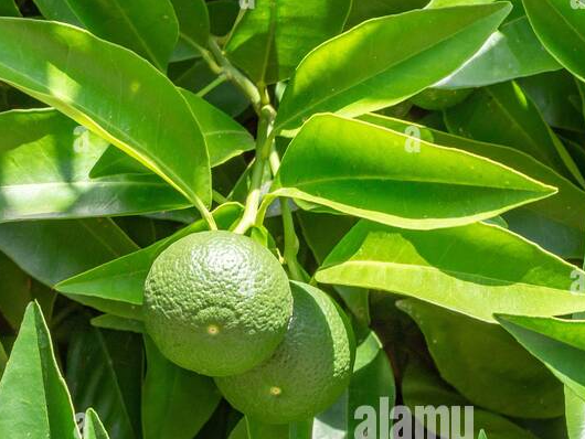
Calculate the distance from the pair of green fruit @ [247, 327] to the point at [266, 307].
8 mm.

In this picture, how far from the camera is the point at [78, 252]?
555 mm.

Estimate how far from the lens the pair of green fruit is.
476 mm.

Please compute the straight-line distance between the point at [78, 252] and the point at [73, 254].
2 mm.

does the point at [73, 254] sit further than 1000 mm away from the lens
Write 1 for yes and 0 for no.
0

Camera distance of the point at [266, 307]?
480 mm.

Please tell me the depth of the point at [161, 417] as seen from the camera.
566 mm.

